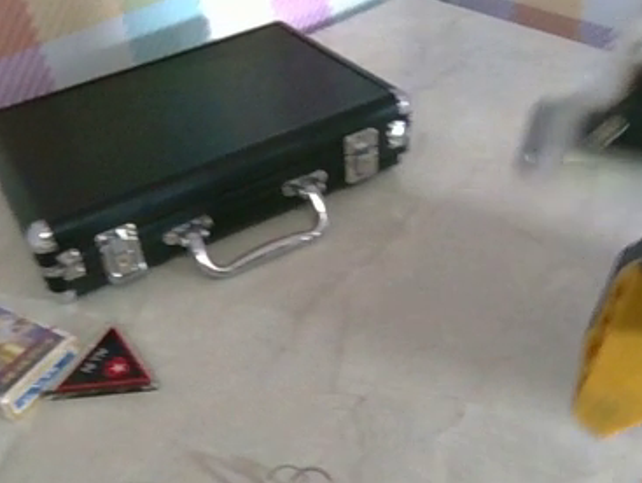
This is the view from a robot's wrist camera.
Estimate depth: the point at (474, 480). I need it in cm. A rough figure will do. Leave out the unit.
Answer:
34
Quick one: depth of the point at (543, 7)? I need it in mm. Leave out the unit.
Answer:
850
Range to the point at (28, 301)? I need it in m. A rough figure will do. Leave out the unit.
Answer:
0.47
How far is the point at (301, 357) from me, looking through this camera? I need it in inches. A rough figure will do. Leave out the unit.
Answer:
16
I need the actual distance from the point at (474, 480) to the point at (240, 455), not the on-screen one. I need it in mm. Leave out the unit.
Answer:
123
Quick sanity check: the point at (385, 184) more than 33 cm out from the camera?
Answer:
yes
